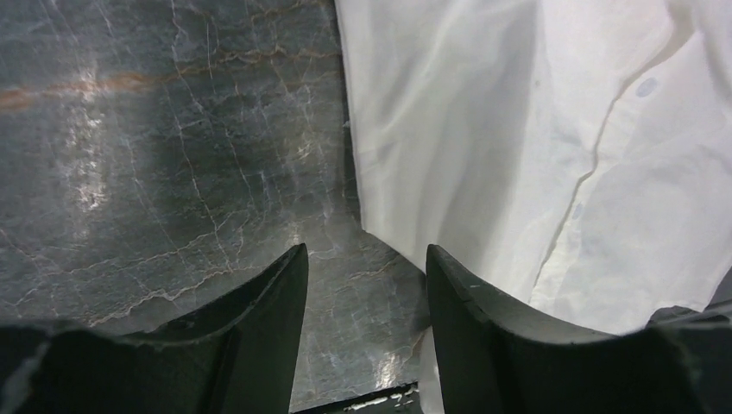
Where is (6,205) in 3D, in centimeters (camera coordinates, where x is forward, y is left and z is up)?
(12.4, 12.3, 0.1)

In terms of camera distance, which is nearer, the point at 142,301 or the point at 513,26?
the point at 142,301

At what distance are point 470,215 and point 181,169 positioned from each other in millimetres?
150

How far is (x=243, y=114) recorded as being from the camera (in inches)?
5.86

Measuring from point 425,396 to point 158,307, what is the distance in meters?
0.175

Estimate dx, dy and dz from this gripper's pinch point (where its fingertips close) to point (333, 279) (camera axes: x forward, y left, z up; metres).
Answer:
(0.042, 0.018, -0.018)

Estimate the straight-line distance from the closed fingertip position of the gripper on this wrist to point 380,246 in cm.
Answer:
5.0

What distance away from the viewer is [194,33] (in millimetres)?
133

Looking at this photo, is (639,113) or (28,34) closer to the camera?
(28,34)

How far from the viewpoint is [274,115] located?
154 millimetres

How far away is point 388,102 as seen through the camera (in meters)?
0.176

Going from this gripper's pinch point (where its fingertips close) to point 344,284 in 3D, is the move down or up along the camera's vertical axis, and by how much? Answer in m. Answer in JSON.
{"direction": "down", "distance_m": 0.021}

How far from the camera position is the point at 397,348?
0.745ft

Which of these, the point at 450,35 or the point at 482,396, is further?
the point at 450,35

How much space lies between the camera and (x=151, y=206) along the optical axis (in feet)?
0.471

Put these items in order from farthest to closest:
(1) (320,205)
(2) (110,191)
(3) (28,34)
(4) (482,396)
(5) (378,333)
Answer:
(5) (378,333)
(1) (320,205)
(2) (110,191)
(3) (28,34)
(4) (482,396)

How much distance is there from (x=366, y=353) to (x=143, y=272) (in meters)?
0.126

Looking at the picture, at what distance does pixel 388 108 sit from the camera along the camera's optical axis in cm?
17.7

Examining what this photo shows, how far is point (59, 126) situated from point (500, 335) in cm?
14.9

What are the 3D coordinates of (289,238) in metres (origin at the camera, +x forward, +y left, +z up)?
(0.174, 0.038, -0.014)

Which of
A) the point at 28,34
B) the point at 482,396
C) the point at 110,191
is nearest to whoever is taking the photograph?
the point at 482,396

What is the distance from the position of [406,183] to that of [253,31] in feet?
0.323

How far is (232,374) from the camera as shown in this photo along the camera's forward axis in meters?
0.065

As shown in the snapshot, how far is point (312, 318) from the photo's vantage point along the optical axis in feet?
0.632

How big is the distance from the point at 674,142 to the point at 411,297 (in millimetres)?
253

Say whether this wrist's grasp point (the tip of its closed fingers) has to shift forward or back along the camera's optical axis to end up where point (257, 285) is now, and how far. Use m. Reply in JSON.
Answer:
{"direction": "back", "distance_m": 0.049}

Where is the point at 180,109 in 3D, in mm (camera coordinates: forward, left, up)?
(139, 71, 37)
